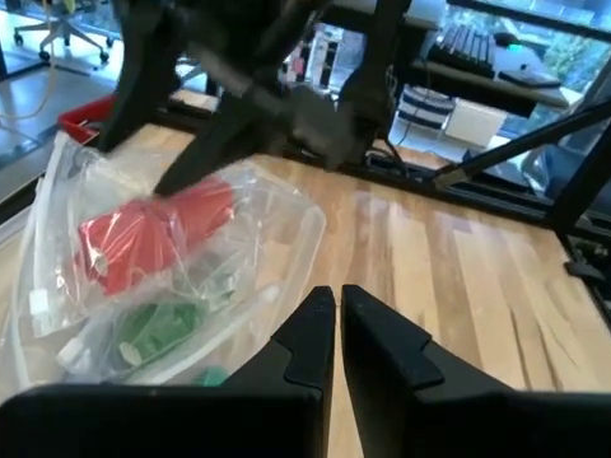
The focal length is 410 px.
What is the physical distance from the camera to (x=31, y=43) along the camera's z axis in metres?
2.955

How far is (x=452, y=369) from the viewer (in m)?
0.063

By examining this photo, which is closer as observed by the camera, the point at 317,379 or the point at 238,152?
the point at 317,379

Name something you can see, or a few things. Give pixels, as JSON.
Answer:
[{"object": "box", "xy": [280, 261]}]

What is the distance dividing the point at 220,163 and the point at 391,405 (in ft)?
0.633

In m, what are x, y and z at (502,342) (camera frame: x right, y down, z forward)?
(0.225, 0.131, 0.480)

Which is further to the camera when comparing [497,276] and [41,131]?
[41,131]

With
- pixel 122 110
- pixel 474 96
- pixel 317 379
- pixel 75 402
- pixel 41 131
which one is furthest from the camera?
pixel 41 131

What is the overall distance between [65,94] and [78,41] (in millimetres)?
1044

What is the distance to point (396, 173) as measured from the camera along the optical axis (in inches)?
28.34

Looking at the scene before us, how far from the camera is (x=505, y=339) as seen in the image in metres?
0.485

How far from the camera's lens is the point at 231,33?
222 mm

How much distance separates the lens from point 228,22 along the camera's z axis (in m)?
0.219

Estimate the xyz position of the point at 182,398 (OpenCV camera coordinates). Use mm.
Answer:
(-11, 15, 35)

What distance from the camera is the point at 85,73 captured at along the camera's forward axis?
9.290 feet

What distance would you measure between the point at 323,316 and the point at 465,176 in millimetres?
661

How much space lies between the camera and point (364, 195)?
678 millimetres

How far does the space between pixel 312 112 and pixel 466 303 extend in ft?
1.298
